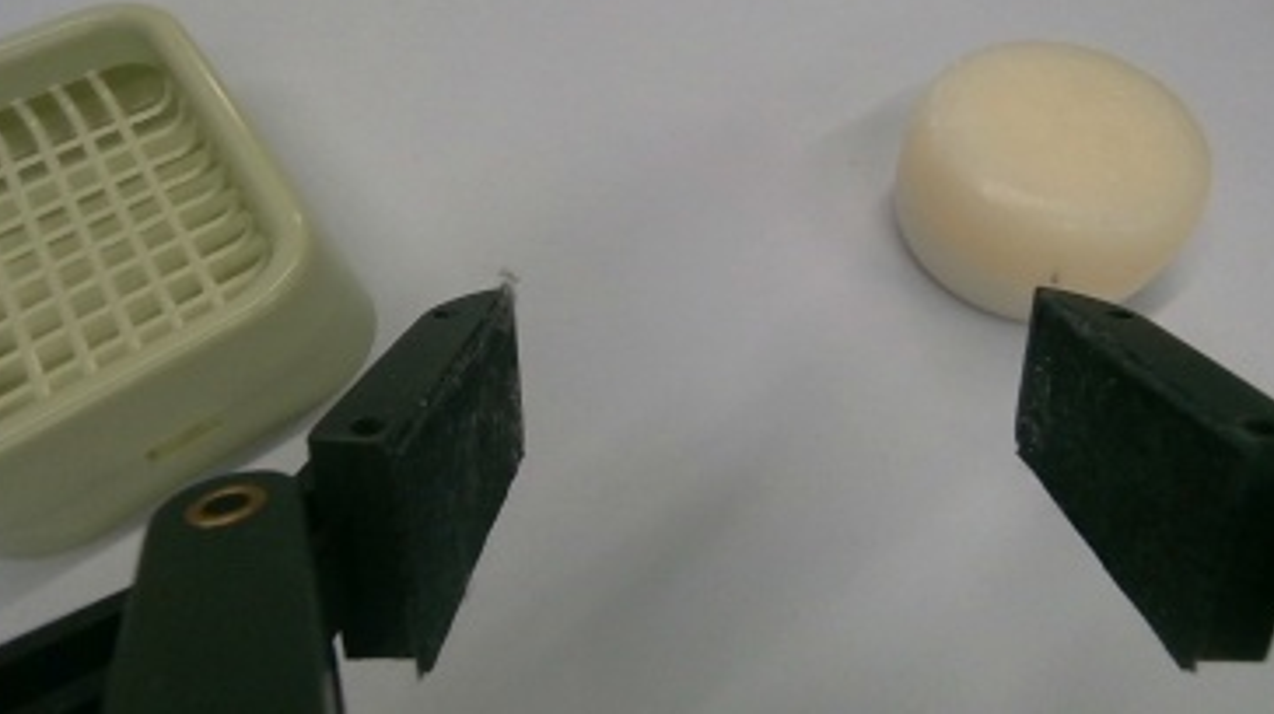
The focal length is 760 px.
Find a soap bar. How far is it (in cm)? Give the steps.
Position in the image: (1055, 176)
Edges: (904, 135), (1193, 231)
Apparent size = √((1193 - 904)² + (231 - 135)²) = 305 px
Real size ≈ 6.4 cm
Distance = focal length × real size / apparent size = 760 × 6.4 / 305 = 15.9 cm
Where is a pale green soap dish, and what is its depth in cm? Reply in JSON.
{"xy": [106, 267], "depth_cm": 17.0}
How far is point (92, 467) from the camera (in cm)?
14.0
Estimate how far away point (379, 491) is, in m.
0.066
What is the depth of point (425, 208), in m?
0.199
